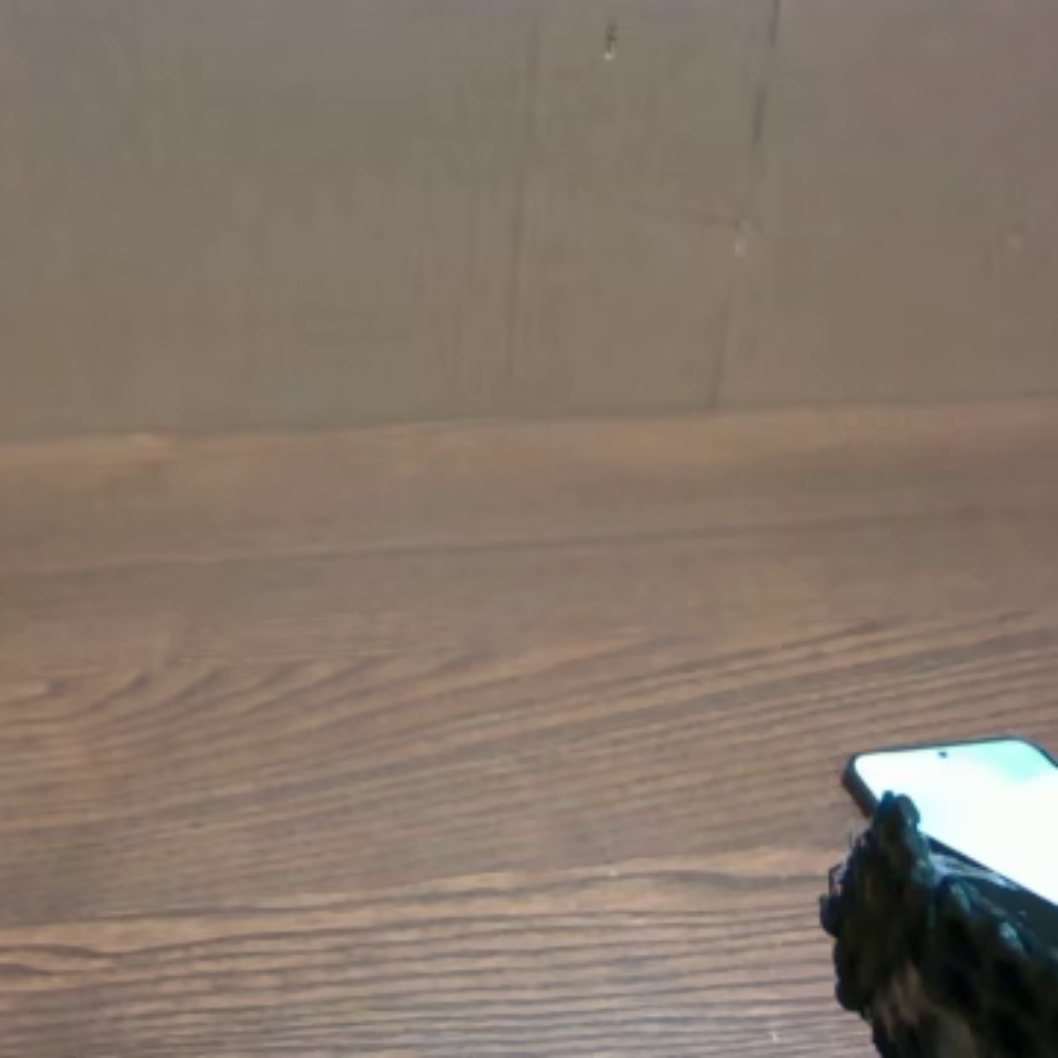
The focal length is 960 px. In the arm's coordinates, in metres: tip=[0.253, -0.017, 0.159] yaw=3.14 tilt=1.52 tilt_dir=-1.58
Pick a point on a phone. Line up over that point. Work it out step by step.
Phone: pixel (1009, 812)
Where the gripper would land: below the picture
Offset right in the picture ≈ 0.210 m
Offset up in the picture ≈ 0.169 m
Picture right, in the arm's axes = (cos(yaw), sin(yaw)) = (cos(3.14), sin(3.14)) = (-1.000, 0.002)
Picture up, in the arm's axes = (-sin(yaw), cos(yaw)) = (-0.002, -1.000)
Move = offset right * picture right + offset up * picture up = 0.210 * (-1.000, 0.002) + 0.169 * (-0.002, -1.000) = (-0.210, -0.169) m
Goal = tip + move = (0.253, -0.017) + (-0.210, -0.169) = (0.043, -0.186) m
Length of the move = sqrt((-0.210)^2 + (-0.169)^2) = 0.270 m
Lined up before the move (within 0.02 m)? 0.270 >= 0.02, so no
